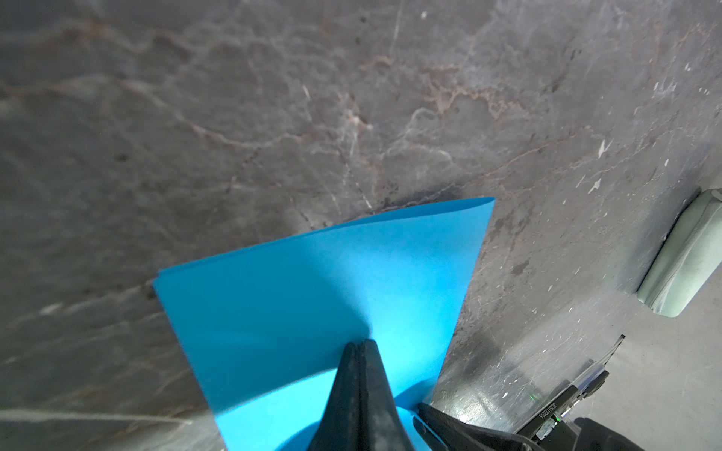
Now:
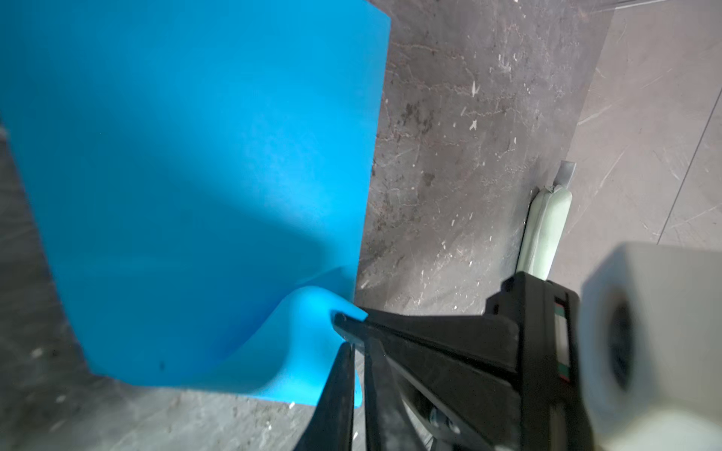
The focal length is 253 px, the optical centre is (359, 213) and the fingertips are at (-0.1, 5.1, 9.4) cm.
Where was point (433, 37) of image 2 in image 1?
[542, 135]
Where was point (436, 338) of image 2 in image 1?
out of view
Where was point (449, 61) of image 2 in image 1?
[565, 143]
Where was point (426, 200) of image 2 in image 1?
[515, 287]
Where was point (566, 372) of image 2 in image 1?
out of view
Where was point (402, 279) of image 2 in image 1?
[479, 358]
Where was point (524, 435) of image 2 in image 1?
out of view
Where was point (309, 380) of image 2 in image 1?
out of view
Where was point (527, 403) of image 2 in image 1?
out of view
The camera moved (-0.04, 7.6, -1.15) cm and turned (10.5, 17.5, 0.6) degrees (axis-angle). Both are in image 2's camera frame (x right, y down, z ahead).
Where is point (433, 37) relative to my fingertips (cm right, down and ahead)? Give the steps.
In image 1: (542, 135)
Lens distortion: small
Corrected for the turn = (542, 135) rotated by (-10.5, -17.5, -0.6) degrees = (439, 190)
Shift in y = 190 - 37 = 153 px
Pixels from centre = 190 - 213 = -23 px
Depth = (focal length · move down - pixels from centre · move ahead) / shift = (253 · 7.6 - (-23) · (-1.15)) / 153 = (1922.8 - 26.45) / 153 = 1896.35 / 153 = 12.4 cm
Right of the camera ≈ 3.6 cm
Down from the camera ≈ -8.1 cm
Offset = (right, down, depth) - fingertips = (3.6, -8.1, 12.4) - (-0.1, 5.1, 9.4) = (3.7, -13.2, 3.0) cm
Between the fingers? no
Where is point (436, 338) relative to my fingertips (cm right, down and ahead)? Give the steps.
In image 1: out of view, so can't triangulate
Estimated depth ≈ 10.6 cm
Right of the camera ≈ 3.2 cm
Down from the camera ≈ 4.9 cm
Offset = (right, down, depth) - fingertips = (3.2, 4.9, 10.6) - (-0.1, 5.1, 9.4) = (3.3, -0.2, 1.2) cm
Between the fingers? maybe
